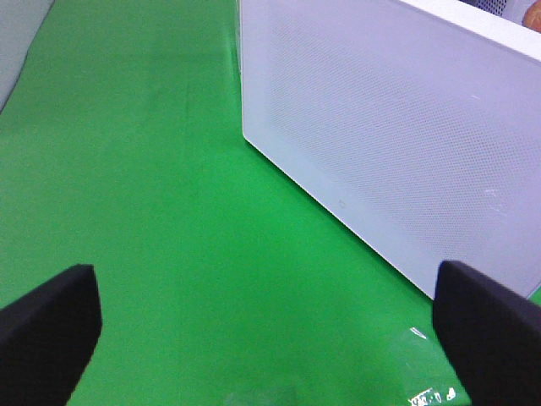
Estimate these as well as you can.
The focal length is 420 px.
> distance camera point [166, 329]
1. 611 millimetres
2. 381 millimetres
2
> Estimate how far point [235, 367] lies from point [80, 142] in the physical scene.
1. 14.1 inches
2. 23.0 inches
1
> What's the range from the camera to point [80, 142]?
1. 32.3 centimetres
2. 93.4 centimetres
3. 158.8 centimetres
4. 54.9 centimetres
4
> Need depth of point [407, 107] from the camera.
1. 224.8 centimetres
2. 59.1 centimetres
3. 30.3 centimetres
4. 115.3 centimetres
3
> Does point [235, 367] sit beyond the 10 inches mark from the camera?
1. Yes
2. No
1
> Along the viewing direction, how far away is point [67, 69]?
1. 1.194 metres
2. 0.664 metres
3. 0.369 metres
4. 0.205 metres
2
